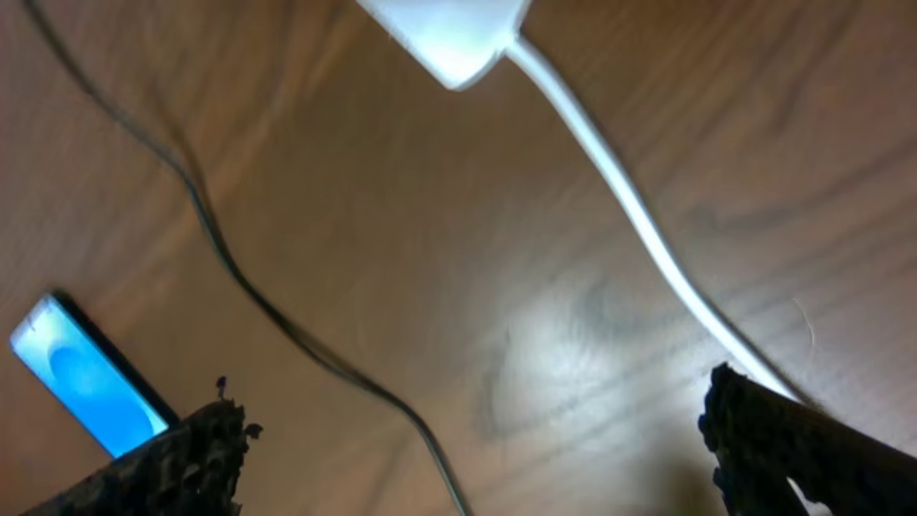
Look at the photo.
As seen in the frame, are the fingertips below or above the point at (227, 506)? Above
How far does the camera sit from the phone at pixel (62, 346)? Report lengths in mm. 336
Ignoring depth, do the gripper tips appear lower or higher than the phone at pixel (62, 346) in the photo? Lower
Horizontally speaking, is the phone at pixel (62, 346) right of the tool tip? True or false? False
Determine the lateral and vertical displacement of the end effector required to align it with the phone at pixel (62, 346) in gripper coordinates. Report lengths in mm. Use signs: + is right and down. -288, 128
